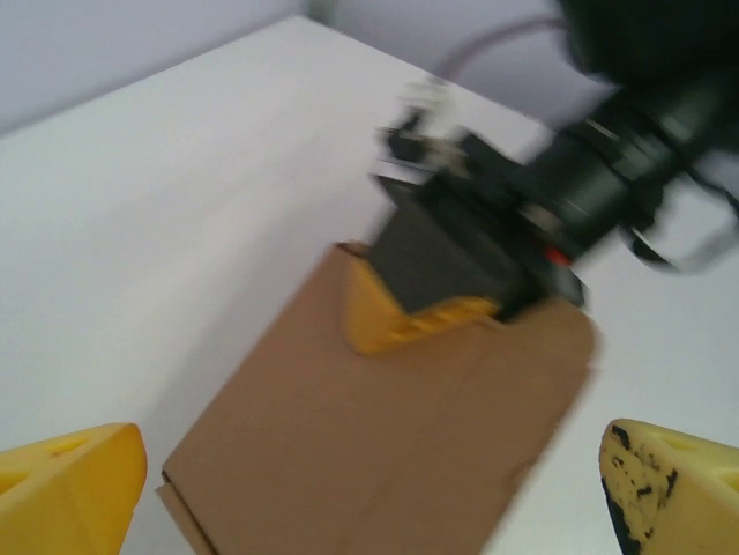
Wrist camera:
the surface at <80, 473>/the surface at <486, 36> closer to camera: the surface at <80, 473>
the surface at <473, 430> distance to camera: 18.5 centimetres
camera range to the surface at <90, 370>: 29.0 centimetres
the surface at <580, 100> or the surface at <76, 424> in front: the surface at <76, 424>
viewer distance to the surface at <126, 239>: 36.3 centimetres
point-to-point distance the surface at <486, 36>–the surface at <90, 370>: 63.3 centimetres
